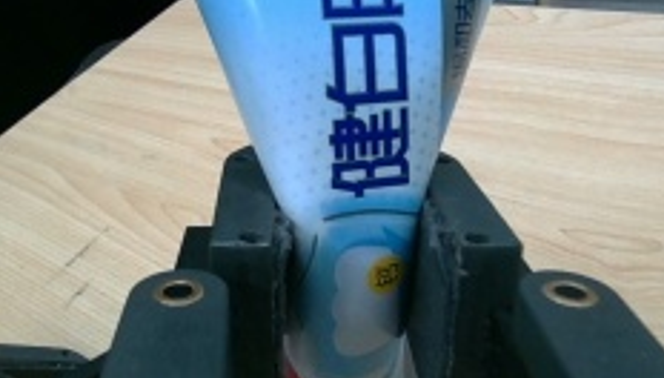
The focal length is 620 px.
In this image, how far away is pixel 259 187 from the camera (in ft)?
0.293

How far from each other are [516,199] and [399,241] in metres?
0.213

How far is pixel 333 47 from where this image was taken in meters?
0.075

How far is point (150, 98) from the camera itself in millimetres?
417

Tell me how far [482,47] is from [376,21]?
0.331 meters

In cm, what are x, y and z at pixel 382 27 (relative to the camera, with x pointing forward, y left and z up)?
(7.5, -0.6, 2.0)

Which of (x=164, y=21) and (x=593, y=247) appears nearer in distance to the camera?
(x=593, y=247)

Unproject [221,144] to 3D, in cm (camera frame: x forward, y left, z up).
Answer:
(36.1, 6.5, 2.6)

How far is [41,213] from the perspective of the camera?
34.3 cm

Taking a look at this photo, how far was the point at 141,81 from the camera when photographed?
17.26 inches

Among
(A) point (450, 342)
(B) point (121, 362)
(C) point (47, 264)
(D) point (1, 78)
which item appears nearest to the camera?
(B) point (121, 362)

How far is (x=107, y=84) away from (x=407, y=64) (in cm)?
41.0

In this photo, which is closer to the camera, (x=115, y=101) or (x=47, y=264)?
(x=47, y=264)

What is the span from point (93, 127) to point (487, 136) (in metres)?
0.252

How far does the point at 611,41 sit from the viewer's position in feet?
1.192

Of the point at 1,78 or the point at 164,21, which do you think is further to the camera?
the point at 1,78

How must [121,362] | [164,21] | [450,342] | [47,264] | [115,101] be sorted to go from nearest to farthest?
[121,362], [450,342], [47,264], [115,101], [164,21]

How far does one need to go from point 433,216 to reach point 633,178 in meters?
0.231

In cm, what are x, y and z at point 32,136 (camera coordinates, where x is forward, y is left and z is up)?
(40.9, 20.5, 3.6)

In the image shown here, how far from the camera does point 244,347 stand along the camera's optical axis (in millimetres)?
79

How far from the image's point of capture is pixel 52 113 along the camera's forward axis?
0.427 m

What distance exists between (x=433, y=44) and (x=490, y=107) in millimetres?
273

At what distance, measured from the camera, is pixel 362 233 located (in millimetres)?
84
